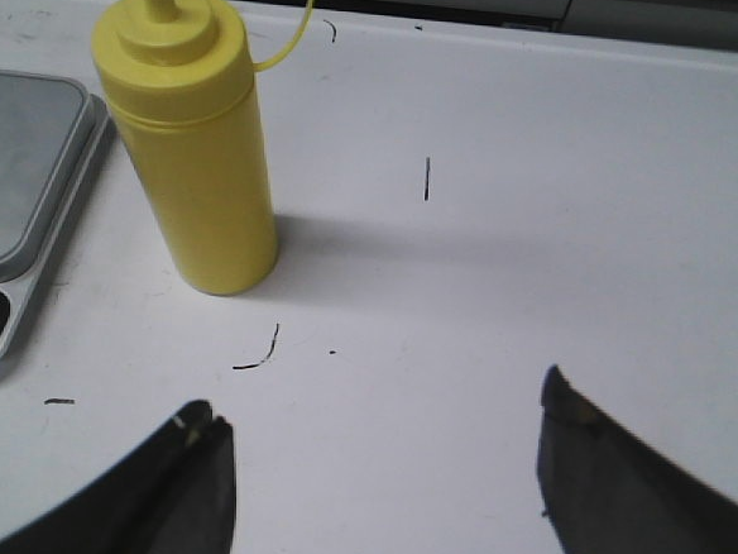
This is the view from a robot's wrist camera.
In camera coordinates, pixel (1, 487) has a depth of 314 mm.
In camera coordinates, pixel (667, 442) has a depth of 344 mm.
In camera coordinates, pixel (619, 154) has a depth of 451 mm.
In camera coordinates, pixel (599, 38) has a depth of 511 mm.
